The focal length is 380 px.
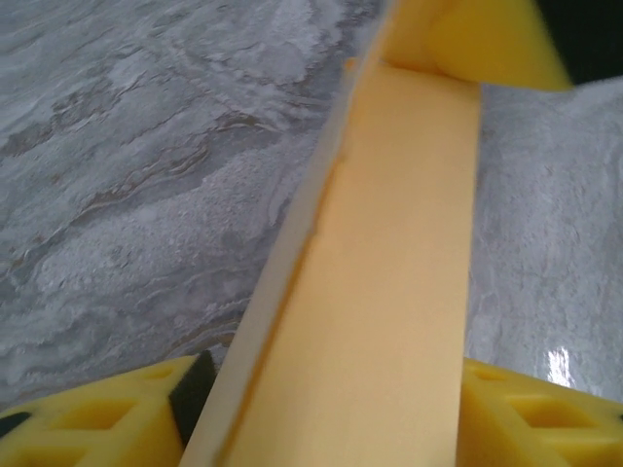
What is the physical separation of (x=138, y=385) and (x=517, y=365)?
156 mm

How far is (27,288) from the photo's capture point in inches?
7.68

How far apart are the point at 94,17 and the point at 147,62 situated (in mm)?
112

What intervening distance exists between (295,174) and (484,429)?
0.617 feet

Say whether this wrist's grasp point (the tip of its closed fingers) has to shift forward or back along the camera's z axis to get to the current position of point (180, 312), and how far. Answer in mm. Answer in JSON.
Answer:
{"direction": "forward", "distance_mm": 92}

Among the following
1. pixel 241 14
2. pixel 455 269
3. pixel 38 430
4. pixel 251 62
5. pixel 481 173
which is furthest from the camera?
pixel 241 14

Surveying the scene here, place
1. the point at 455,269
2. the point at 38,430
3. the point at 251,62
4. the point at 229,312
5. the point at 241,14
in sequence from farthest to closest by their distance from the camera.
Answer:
1. the point at 241,14
2. the point at 251,62
3. the point at 229,312
4. the point at 455,269
5. the point at 38,430

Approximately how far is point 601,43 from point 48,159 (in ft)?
0.97

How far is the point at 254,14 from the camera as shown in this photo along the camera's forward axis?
363 millimetres

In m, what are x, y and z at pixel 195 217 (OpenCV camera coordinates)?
(-0.070, -0.010, 0.219)

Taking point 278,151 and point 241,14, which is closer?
point 278,151

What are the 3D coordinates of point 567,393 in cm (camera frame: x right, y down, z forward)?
(4.6, 2.9, 6.9)

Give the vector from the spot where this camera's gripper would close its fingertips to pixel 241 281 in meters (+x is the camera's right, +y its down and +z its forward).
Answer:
(-0.039, -0.011, 0.101)

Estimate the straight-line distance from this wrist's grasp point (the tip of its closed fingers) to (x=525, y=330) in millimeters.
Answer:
126

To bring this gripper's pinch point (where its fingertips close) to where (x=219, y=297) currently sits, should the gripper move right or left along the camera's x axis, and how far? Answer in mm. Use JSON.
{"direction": "left", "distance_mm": 49}

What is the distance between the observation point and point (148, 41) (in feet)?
1.11

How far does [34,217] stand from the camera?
22.3 cm

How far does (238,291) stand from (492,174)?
0.17m

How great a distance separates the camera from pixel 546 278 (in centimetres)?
19.0

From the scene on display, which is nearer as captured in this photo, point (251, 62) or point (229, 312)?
point (229, 312)

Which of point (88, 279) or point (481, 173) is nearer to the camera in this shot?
point (88, 279)

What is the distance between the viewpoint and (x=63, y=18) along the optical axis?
1.210 ft

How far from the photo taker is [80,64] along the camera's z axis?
0.32 metres

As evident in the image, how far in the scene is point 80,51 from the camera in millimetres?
333

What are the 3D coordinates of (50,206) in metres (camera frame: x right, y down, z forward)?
(-0.160, -0.016, 0.228)

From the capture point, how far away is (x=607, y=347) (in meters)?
0.17

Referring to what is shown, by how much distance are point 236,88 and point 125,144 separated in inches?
3.63
